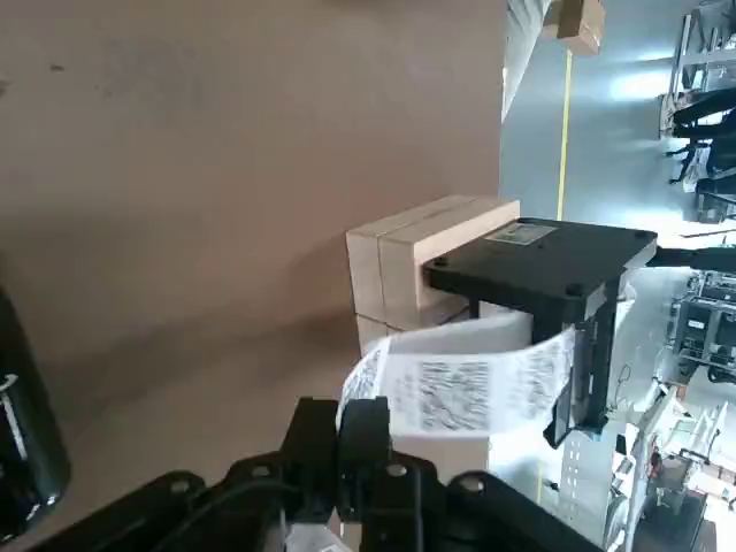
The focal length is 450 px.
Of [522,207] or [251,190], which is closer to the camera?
[251,190]

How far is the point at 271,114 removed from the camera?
1.296 ft

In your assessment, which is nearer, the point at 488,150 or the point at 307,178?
the point at 307,178

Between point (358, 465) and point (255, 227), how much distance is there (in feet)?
1.088

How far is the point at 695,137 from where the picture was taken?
3750 millimetres

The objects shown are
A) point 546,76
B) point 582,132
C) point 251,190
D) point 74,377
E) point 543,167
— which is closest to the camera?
point 74,377

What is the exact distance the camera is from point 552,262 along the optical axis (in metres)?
0.398

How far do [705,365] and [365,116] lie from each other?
6.406 metres

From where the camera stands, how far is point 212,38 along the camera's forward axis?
346 millimetres

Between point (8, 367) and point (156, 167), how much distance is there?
6.60 inches

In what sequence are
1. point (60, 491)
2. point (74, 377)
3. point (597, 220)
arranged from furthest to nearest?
point (597, 220) → point (74, 377) → point (60, 491)

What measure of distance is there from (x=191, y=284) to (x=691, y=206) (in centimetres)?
538.0

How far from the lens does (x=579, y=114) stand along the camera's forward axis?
98.61 inches

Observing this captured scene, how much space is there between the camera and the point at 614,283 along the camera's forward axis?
360 millimetres

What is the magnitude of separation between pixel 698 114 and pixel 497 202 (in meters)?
4.263

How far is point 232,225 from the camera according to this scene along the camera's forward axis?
15.37 inches

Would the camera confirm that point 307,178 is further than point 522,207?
No

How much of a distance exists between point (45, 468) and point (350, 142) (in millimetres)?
368

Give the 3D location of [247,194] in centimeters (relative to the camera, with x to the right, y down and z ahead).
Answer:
(-11.0, -7.6, 39.4)

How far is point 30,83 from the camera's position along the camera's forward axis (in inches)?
10.85

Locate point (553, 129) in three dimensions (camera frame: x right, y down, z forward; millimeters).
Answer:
(959, -798, 2329)

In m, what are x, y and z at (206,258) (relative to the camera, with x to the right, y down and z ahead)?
(-0.141, -0.019, 0.379)

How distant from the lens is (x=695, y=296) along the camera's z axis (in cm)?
528.9
